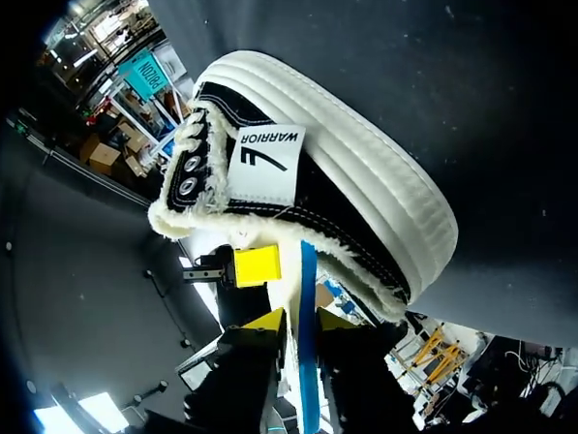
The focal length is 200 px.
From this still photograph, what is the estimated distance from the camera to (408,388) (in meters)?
1.883

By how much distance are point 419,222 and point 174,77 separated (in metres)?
1.458

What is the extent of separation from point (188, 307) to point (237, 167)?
10.409ft

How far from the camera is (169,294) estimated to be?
2.546 m

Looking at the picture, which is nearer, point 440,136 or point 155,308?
point 440,136

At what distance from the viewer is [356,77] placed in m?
0.068

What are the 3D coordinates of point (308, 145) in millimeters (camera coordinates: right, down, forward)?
(8, -31, 84)

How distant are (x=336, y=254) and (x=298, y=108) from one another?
0.232 ft

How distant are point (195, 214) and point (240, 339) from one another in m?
0.057

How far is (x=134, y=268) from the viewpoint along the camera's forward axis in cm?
219.9

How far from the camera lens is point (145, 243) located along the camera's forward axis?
2.692m

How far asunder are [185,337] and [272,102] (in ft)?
10.721

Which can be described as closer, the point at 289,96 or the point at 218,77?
the point at 289,96

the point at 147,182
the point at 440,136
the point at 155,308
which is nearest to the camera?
the point at 440,136

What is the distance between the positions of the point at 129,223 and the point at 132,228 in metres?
0.095

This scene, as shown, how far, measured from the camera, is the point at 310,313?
9.4cm

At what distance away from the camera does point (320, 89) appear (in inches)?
3.59

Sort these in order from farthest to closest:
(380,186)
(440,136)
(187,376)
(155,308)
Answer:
(155,308), (187,376), (380,186), (440,136)

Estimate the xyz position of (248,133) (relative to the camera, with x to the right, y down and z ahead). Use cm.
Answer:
(-1.9, -4.0, 9.0)

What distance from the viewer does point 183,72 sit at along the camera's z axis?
92.5 centimetres

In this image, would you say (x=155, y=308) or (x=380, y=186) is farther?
(x=155, y=308)

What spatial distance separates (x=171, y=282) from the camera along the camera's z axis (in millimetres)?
2631

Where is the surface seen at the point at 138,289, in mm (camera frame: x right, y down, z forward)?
(-2045, 926, 2073)
